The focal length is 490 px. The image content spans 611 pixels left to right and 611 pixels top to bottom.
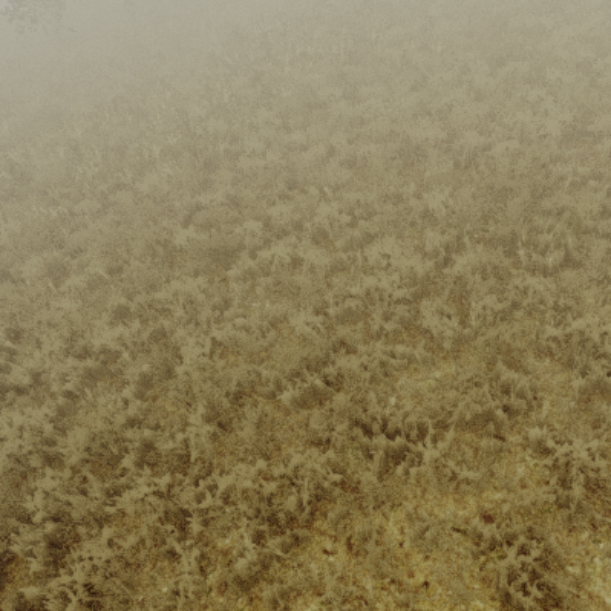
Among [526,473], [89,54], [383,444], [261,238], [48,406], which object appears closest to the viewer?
[526,473]

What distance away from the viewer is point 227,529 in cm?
475

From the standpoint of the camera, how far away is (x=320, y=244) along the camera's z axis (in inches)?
297

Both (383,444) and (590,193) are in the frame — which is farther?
(590,193)

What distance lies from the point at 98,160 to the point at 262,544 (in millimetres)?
9059

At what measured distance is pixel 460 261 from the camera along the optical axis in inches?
222

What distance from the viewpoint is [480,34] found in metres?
10.8

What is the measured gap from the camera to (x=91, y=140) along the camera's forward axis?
11.2 m

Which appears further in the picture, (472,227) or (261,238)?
(261,238)

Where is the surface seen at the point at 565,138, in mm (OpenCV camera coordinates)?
(4375, -2800, 7685)

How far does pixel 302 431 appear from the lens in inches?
209

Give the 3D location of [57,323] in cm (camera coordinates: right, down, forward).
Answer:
(-350, 25, 755)

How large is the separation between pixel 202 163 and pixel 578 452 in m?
7.99

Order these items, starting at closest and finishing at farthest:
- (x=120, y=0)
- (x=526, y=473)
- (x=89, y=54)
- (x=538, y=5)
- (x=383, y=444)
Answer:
(x=526, y=473) < (x=383, y=444) < (x=538, y=5) < (x=89, y=54) < (x=120, y=0)

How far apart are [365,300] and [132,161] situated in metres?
6.91

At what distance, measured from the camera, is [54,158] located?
1066 cm

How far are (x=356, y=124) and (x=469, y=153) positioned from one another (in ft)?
9.15

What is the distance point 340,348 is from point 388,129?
4671 mm

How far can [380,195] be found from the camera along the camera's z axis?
752cm

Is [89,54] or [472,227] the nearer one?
[472,227]

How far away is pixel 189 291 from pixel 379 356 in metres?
2.81

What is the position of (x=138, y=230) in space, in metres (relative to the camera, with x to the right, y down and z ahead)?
(-2.61, -1.22, 8.23)

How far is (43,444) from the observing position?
594 cm
